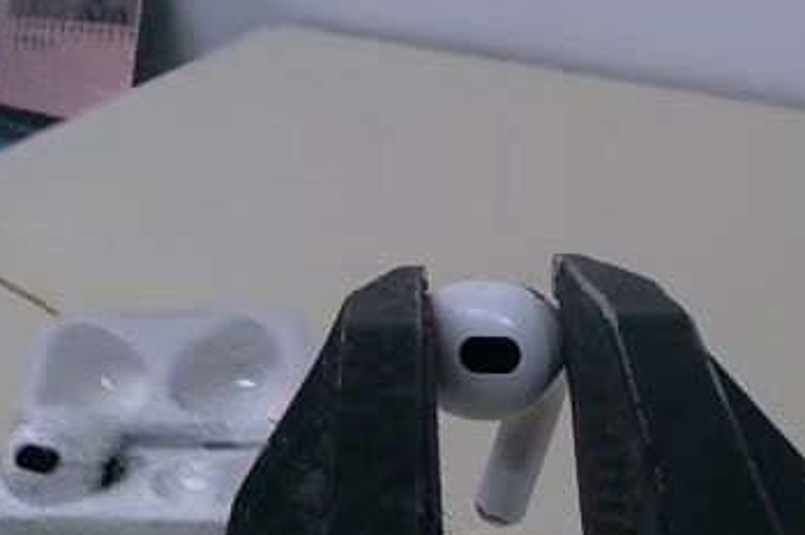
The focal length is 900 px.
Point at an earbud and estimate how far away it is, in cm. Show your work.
Position in the image: (58, 457)
Edge pixels: (3, 456), (116, 456)
Size in pixels = 116 - 3 = 113 px
Actual size: about 1.7 cm
Distance from the camera = focal length * actual size / size in pixels = 900 * 1.7 / 113 = 13.5 cm
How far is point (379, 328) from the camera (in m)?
0.08
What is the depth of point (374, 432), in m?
0.07
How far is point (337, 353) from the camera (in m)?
0.08
